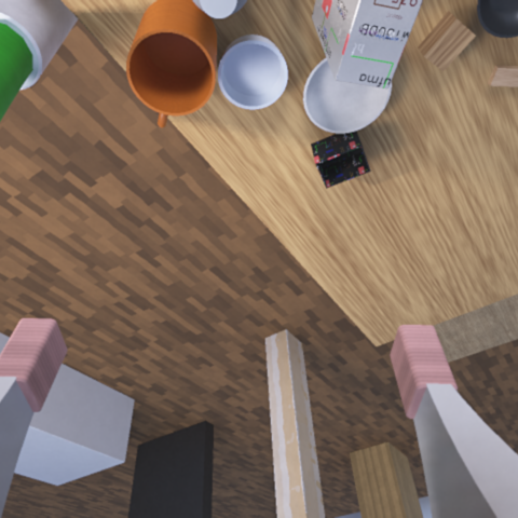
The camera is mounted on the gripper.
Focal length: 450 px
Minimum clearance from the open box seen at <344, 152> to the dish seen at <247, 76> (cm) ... 9.7
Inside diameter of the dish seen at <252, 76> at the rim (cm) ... 7.6
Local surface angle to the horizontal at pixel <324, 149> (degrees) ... 90
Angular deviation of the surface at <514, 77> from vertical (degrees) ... 90
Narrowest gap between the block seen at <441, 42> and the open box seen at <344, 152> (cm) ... 12.1
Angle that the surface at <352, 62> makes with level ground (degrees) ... 0
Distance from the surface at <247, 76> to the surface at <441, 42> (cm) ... 23.1
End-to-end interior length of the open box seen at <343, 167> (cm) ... 6.2
